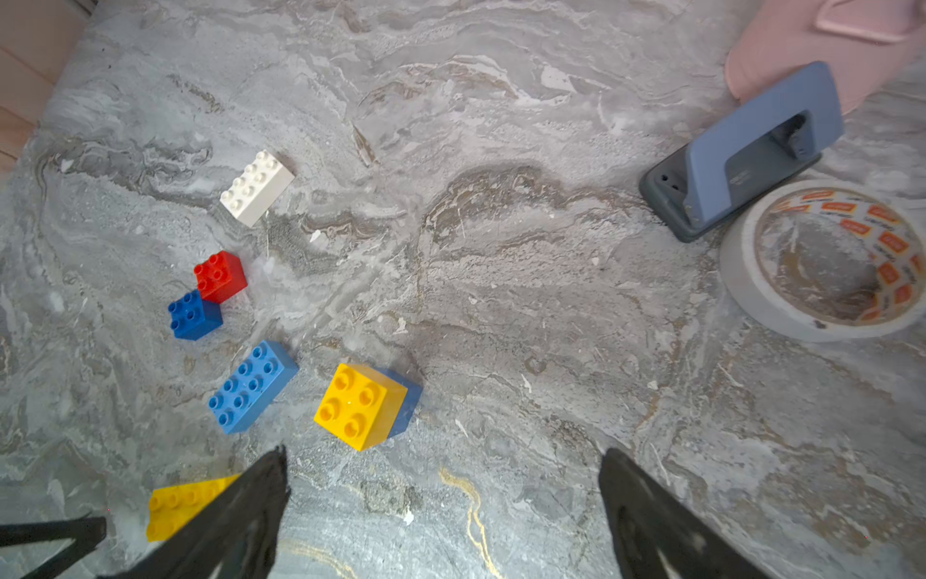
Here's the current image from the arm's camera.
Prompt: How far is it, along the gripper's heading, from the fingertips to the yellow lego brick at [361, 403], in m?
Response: About 0.06 meters.

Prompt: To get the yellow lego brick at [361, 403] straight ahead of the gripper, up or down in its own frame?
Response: Move the gripper down.

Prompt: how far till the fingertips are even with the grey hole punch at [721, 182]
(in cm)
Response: 15 centimeters more.

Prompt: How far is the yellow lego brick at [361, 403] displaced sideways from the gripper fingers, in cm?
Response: 4 centimeters to the left or so.

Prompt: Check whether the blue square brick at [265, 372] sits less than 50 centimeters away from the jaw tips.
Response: Yes

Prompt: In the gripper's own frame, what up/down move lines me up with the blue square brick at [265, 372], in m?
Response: You'd move 0.08 meters down.

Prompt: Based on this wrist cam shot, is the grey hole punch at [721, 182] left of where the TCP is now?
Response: No

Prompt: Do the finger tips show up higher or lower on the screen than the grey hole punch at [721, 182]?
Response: The finger tips are lower in the image.

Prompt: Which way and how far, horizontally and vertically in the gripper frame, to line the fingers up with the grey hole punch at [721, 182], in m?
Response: Move 0.18 meters to the right and 0.05 meters up.

